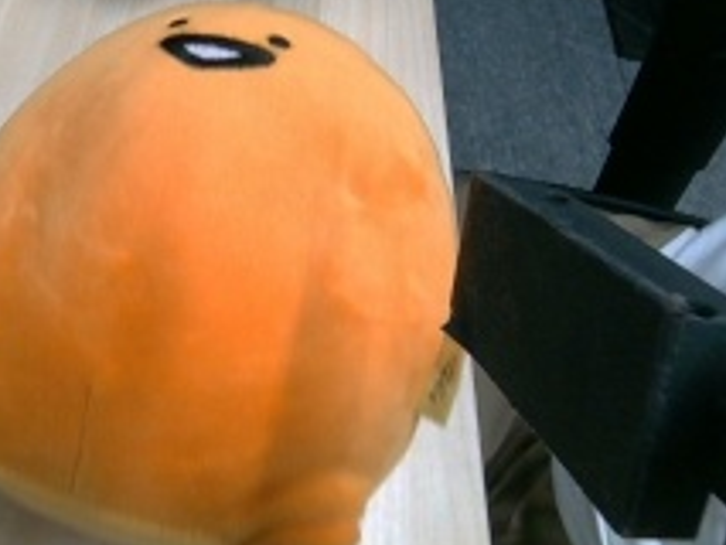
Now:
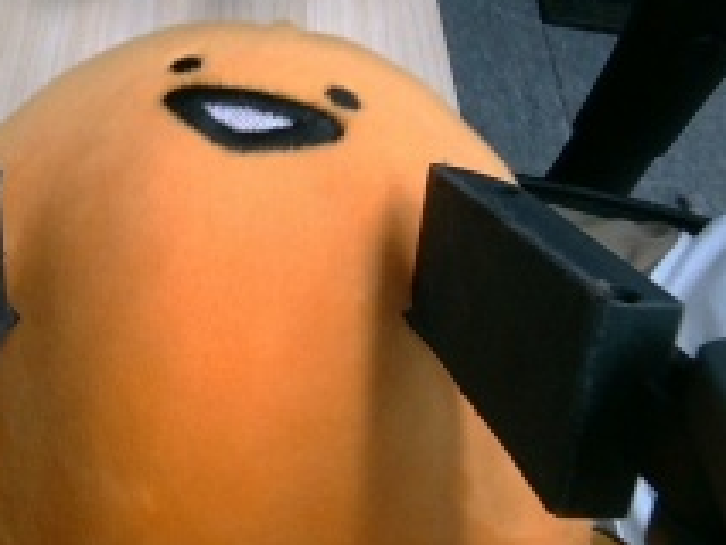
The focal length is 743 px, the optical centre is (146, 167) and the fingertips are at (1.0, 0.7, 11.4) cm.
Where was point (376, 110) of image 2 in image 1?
[304, 51]
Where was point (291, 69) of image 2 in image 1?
[246, 23]
